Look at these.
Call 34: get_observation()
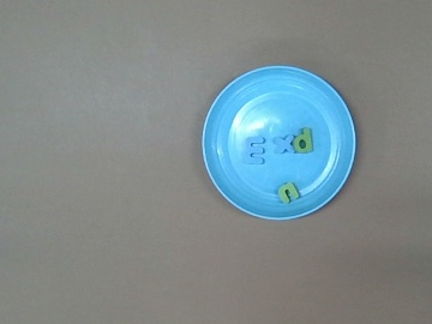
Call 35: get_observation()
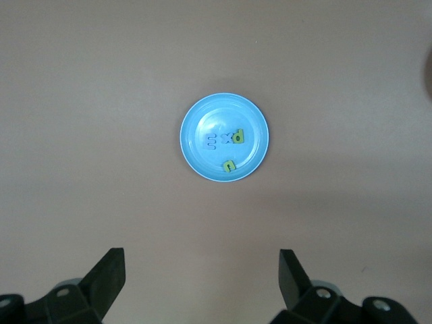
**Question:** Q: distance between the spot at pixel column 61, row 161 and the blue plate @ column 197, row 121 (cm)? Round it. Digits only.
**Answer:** 35

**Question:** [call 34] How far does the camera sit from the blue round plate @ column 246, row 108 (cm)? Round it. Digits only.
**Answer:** 62

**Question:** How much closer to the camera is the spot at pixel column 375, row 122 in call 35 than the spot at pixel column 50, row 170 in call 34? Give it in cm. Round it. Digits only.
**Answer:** 9

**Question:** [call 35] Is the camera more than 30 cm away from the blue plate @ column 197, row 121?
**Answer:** Yes

